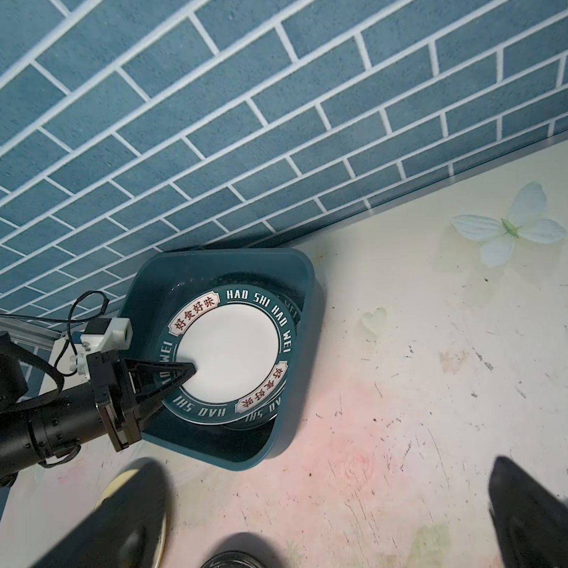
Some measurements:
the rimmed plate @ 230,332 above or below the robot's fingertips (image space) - above
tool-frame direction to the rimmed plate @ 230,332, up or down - down
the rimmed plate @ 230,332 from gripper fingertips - 371 millimetres
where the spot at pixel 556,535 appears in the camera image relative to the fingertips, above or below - below
